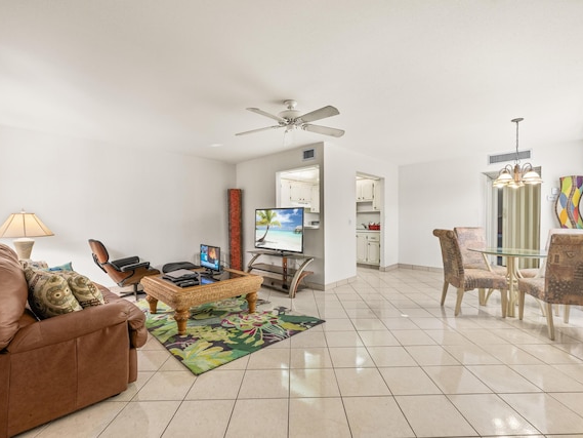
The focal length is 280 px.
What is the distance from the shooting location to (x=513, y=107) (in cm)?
307

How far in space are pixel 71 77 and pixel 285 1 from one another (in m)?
2.04

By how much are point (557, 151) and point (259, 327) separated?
18.0ft

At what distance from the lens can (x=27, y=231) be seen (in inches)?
136

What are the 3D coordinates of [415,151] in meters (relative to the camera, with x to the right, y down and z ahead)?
(2.29, -1.25, 5.10)

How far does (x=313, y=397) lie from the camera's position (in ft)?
6.05

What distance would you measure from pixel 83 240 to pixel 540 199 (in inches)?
294

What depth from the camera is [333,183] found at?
4.67m

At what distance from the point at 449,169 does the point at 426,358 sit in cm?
457

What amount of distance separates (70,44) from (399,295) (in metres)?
4.56

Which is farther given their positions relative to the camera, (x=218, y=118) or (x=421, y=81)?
(x=218, y=118)

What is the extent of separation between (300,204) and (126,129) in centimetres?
378

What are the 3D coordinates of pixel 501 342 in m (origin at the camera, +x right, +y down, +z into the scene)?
(2.00, 1.17, 2.61)

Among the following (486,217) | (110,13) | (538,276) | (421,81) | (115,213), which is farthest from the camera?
(486,217)

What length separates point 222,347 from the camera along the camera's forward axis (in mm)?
2565

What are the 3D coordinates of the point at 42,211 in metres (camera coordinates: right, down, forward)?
(-3.50, -0.10, 4.01)

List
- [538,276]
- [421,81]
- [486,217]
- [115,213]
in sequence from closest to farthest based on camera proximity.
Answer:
[421,81]
[538,276]
[115,213]
[486,217]

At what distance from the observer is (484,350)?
8.05 ft

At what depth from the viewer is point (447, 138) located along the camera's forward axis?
431cm

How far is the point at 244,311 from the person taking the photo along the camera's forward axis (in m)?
3.54

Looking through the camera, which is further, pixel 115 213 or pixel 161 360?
pixel 115 213

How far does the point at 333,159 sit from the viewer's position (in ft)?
15.3

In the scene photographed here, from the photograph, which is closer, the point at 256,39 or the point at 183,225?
the point at 256,39
